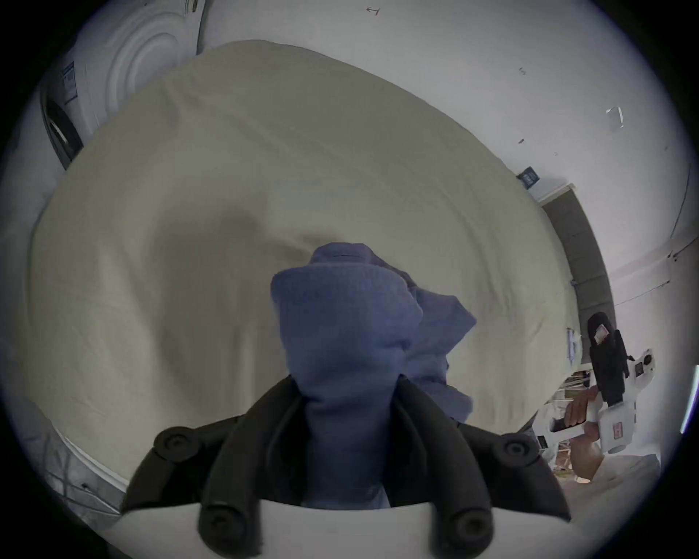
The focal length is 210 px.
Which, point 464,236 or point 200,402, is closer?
point 200,402

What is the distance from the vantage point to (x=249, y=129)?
8.30 inches

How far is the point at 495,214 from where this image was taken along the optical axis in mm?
431

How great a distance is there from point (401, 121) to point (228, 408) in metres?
0.589

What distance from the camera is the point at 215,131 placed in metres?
0.189

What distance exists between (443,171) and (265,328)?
44.1cm

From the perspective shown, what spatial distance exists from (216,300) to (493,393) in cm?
40.3

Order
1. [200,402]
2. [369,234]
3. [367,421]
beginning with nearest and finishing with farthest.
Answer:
[367,421]
[200,402]
[369,234]

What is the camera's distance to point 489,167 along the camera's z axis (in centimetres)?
59.8

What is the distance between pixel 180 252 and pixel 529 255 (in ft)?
2.568

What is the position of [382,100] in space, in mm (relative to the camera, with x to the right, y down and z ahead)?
(86, -481, 411)

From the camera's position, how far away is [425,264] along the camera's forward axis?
258 millimetres

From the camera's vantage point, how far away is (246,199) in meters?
0.184

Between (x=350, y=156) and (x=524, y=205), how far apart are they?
906 millimetres

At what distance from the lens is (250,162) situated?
0.649 feet

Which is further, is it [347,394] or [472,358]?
[472,358]

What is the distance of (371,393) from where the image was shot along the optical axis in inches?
2.99

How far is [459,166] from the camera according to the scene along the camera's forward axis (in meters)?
0.433

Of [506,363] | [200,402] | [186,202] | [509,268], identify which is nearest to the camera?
[200,402]

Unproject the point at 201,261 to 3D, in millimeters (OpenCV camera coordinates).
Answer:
(-127, -16, 147)

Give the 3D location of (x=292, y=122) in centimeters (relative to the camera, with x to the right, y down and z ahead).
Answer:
(-8.7, -24.0, 24.5)

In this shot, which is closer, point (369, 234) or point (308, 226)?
point (308, 226)

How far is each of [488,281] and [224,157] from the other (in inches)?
17.26
